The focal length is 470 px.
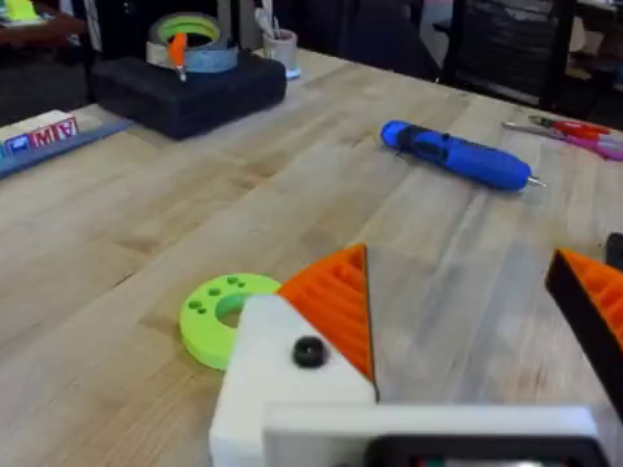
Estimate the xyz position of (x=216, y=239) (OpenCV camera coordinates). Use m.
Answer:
(-0.092, 0.006, 0.468)

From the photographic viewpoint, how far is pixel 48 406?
0.31 metres

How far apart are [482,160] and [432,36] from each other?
6.042 ft

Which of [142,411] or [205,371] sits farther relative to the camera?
[205,371]

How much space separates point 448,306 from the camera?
412mm

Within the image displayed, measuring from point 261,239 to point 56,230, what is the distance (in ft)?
0.62

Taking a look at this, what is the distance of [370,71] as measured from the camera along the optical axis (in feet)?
3.14

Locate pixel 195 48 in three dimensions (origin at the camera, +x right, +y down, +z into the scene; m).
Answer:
(-0.157, -0.251, 0.660)

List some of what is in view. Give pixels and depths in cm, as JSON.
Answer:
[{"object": "blue screwdriver", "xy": [457, 153], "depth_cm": 59.4}]

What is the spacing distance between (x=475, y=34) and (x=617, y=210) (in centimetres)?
131.7

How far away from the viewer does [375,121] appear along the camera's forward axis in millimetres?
746

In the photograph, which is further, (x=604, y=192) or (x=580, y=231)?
(x=604, y=192)

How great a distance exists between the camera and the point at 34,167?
55.2cm

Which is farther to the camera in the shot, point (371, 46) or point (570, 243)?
point (371, 46)

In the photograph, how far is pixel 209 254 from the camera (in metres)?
0.45

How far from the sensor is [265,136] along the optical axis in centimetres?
66.3

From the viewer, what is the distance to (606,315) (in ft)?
0.39

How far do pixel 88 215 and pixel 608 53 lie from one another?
6.272ft
